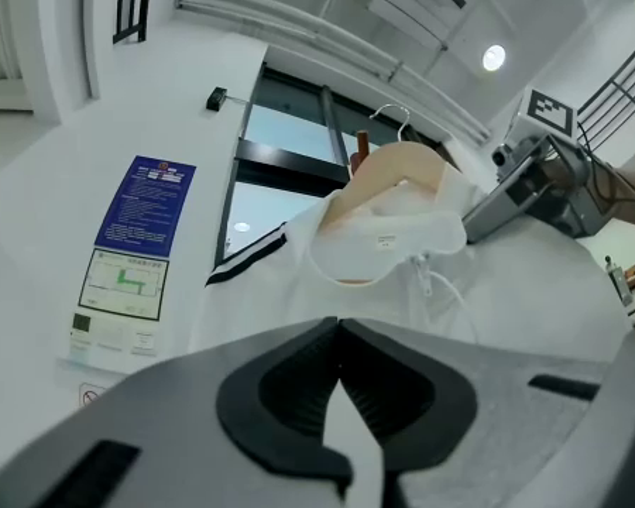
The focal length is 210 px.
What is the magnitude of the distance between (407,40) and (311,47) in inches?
70.03

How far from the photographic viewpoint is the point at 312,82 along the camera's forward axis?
8.104 feet

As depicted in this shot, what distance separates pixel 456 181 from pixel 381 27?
4083 mm

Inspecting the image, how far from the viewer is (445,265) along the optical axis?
16.4 cm

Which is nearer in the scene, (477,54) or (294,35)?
(294,35)

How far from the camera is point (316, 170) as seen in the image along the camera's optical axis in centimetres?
159.3

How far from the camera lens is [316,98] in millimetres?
2532

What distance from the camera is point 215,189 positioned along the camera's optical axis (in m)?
0.91

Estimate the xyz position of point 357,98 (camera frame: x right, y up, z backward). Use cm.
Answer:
(60.0, 241.8, -273.2)

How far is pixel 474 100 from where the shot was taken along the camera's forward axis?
10.787 feet

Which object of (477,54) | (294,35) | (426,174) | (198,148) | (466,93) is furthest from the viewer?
(466,93)

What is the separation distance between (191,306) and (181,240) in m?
0.25

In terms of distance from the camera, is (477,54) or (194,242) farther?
(477,54)

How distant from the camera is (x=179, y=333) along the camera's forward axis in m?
0.64

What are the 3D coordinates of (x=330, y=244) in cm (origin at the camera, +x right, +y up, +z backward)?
(1.4, 0.9, -22.3)

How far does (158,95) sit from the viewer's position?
94.8 cm

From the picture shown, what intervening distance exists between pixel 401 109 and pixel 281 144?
2.45 m

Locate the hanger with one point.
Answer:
(390, 177)
